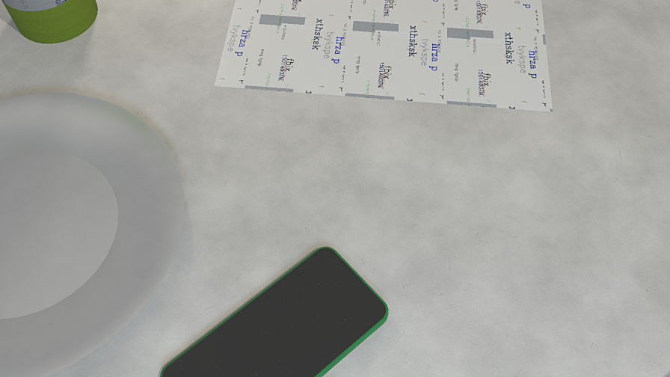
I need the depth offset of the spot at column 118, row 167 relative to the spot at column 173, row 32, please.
-3.5 inches
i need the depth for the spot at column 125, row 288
18.0 inches
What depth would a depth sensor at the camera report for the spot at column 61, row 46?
23.4 inches
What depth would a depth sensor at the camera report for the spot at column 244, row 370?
17.0 inches
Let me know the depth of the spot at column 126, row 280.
18.1 inches
